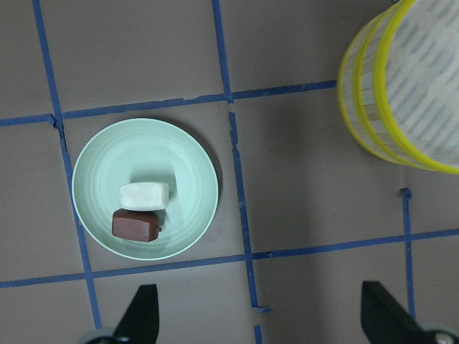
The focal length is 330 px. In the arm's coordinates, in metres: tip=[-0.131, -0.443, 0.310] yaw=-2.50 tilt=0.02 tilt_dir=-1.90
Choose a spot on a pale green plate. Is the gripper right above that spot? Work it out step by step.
Pale green plate: pixel (139, 150)
Going straight down, the gripper lands at: (238, 189)
Gap right in the image ≈ -0.140 m
Gap up in the image ≈ 0.061 m
Image right, in the arm's axes = (cos(yaw), sin(yaw)) = (cos(-2.50), sin(-2.50)) = (-0.801, -0.598)
Image up, in the arm's axes = (-sin(yaw), cos(yaw)) = (0.598, -0.801)
Move = gap right × image right + gap up × image up = -0.140 × (-0.801, -0.598) + 0.061 × (0.598, -0.801) = (0.149, 0.035) m
New position = tip + move = (-0.131, -0.443) + (0.149, 0.035) = (0.018, -0.408) m
Length of the move = √(0.149² + 0.035²) = 0.153 m
Lined up (within 0.02 m)? 0.153 ≥ 0.02, so no
